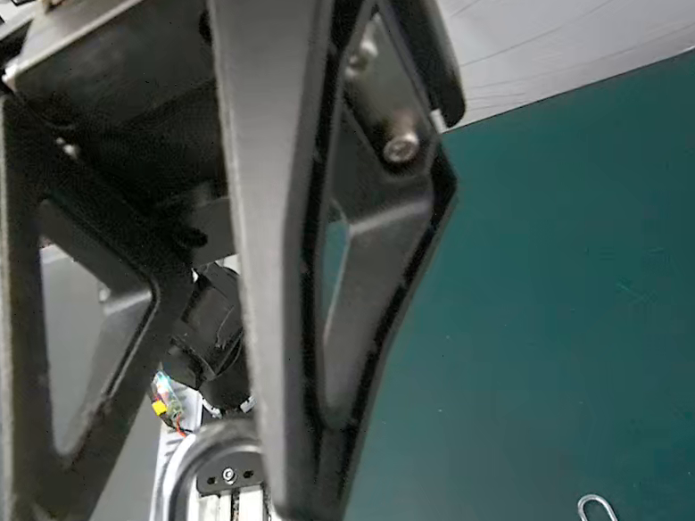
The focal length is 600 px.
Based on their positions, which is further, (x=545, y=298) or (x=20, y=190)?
(x=545, y=298)

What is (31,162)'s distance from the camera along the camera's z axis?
116mm

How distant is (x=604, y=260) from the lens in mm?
575

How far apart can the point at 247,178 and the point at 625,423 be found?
46.2 centimetres

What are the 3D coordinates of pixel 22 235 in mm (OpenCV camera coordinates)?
(-62, -5, 107)

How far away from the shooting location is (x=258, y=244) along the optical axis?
86mm

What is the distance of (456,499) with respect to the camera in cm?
47.1

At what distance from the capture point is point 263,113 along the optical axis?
0.089 meters

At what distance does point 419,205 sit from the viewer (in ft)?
0.421

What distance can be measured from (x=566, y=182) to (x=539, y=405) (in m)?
0.238

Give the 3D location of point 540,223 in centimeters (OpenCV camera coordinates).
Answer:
(17.7, -3.2, 62.2)

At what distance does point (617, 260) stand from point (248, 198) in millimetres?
541

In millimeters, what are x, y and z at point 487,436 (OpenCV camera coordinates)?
(105, 130, 496)

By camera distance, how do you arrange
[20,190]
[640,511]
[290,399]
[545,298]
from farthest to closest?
[545,298] > [640,511] > [20,190] > [290,399]

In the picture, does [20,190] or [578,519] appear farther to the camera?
[578,519]

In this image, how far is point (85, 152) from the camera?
0.428 feet

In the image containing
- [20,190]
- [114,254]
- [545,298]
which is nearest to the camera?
[20,190]

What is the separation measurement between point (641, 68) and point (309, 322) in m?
0.739

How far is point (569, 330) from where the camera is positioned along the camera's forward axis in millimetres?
539

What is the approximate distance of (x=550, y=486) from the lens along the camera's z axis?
463 millimetres

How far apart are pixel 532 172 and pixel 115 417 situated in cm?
60.6

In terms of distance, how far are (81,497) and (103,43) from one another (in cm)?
7.8

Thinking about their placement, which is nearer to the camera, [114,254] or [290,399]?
[290,399]
